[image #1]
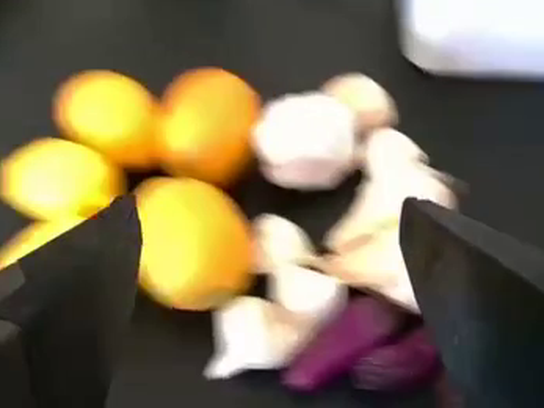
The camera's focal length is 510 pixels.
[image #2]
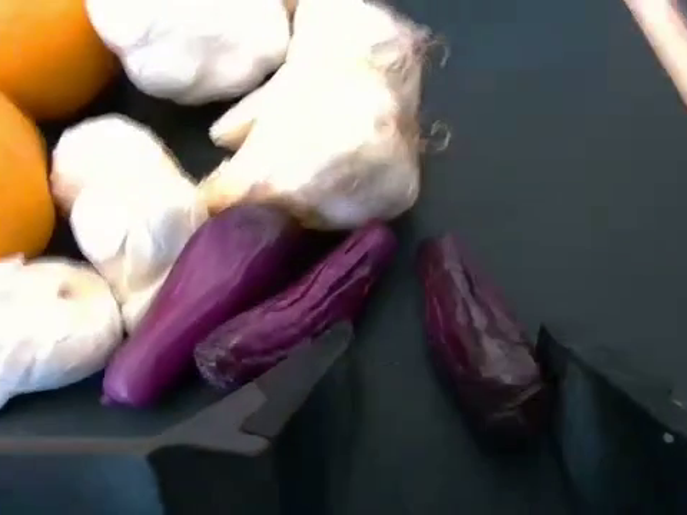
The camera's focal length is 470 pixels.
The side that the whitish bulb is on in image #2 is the left.
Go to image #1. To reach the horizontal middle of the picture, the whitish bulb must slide left.
